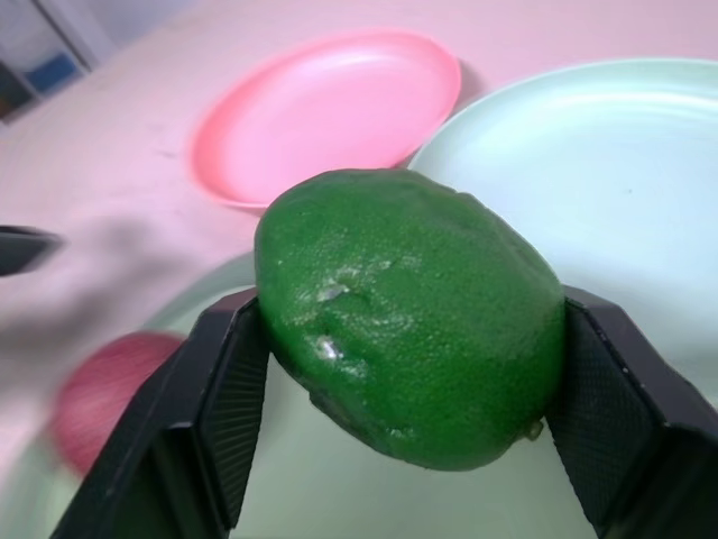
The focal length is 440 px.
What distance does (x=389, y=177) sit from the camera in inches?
3.53

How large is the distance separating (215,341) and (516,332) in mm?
49

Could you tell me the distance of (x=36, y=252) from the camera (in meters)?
0.219

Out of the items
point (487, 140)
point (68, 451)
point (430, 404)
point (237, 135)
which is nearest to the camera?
point (430, 404)

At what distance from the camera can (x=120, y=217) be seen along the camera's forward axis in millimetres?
346

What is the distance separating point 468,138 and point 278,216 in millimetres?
186

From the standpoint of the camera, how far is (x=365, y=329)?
7.0cm

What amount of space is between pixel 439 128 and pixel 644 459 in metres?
0.207

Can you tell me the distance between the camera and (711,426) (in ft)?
0.187

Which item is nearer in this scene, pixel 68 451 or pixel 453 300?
pixel 453 300

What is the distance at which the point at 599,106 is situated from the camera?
23.5 cm

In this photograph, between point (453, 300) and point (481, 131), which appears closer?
point (453, 300)

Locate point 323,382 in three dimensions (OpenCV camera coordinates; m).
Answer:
(-0.005, 0.019, 0.073)

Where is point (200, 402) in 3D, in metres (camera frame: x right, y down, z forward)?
(-0.021, 0.018, 0.061)

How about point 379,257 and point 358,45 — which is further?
point 358,45

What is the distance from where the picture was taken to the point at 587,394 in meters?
0.072

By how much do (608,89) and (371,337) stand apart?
234mm

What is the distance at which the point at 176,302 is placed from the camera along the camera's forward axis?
0.253 meters

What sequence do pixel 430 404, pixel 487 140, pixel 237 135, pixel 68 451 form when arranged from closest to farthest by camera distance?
pixel 430 404, pixel 68 451, pixel 487 140, pixel 237 135

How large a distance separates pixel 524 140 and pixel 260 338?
206 mm

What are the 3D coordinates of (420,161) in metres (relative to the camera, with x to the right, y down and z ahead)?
(0.035, -0.056, 0.230)

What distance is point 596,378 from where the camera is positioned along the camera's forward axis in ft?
0.229
